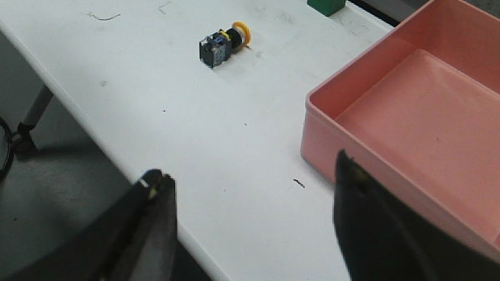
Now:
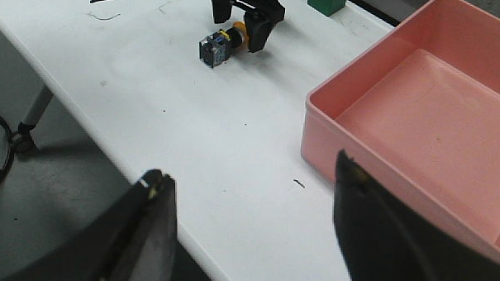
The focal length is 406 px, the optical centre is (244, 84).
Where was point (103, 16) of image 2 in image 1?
[103, 17]
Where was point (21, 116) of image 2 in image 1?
[20, 116]
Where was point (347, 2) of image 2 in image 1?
[347, 2]
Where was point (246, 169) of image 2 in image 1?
[246, 168]
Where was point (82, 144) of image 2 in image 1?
[81, 144]
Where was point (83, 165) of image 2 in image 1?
[83, 165]
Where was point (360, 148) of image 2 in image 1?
[360, 148]
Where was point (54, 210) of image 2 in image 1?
[54, 210]
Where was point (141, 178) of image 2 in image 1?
on the gripper
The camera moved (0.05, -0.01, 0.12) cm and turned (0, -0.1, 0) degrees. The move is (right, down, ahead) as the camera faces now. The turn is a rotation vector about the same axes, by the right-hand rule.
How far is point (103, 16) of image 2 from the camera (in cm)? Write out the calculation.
Same point in image 1: (103, 17)
Lens distortion: small
Corrected for the turn = (103, 17) rotated by (0, 0.1, 0) degrees = (104, 17)
Shift in x = 104 - 103 = 1 px, too small to triangulate
Estimated depth ≈ 63.8 cm
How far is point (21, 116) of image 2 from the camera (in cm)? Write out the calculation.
Same point in image 1: (20, 116)
Lens distortion: small
Corrected for the turn = (20, 116) rotated by (0, 0.1, 0) degrees = (21, 116)
Shift in x = 21 - 21 = 0 px, too small to triangulate
Estimated depth ≈ 135.7 cm
